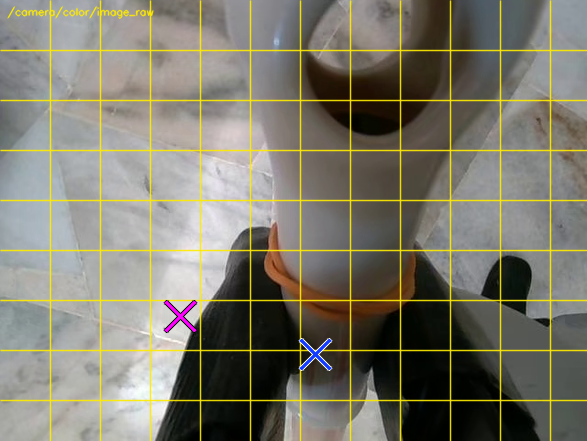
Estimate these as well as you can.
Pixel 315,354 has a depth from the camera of 7 centimeters.
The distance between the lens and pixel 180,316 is 66 centimeters.
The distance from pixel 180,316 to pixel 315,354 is 64 centimeters.
